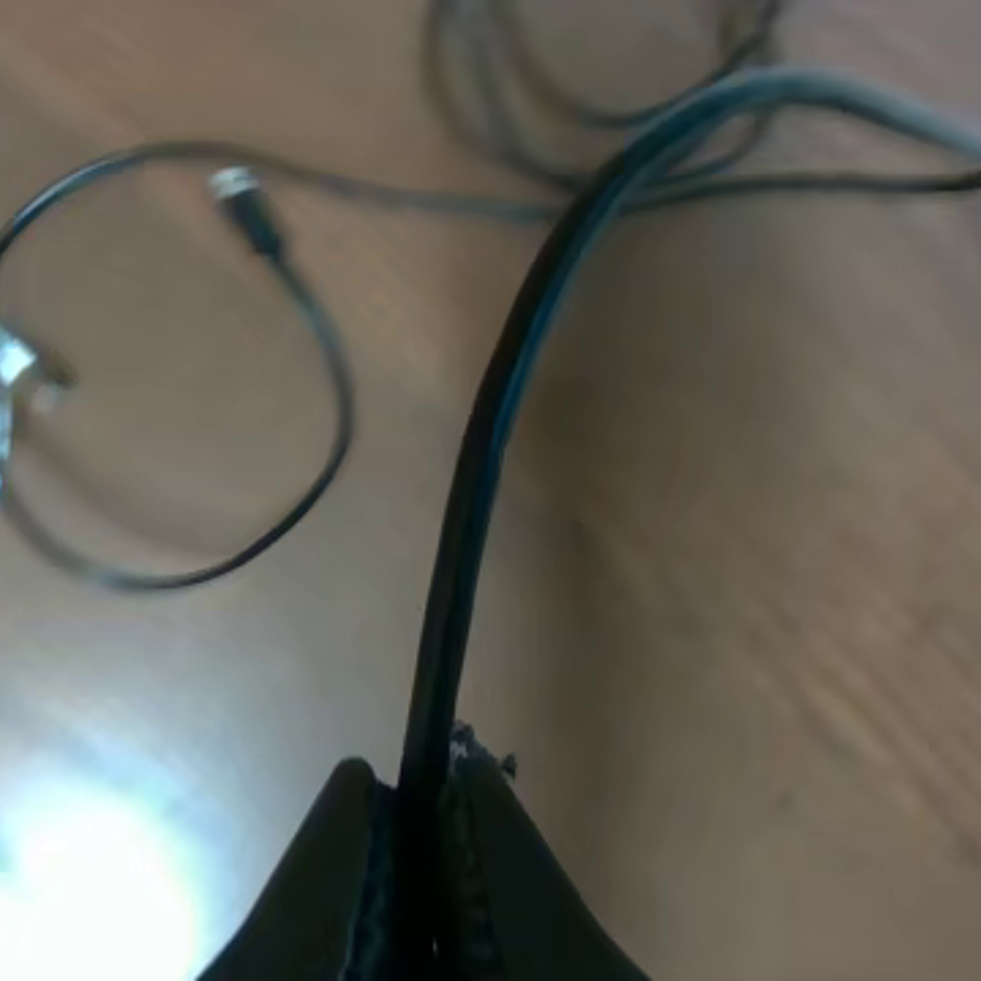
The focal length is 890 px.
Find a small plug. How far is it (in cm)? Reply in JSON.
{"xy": [232, 186], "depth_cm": 36.9}
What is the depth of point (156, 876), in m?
0.335
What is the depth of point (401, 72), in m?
0.385
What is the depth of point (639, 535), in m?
0.374
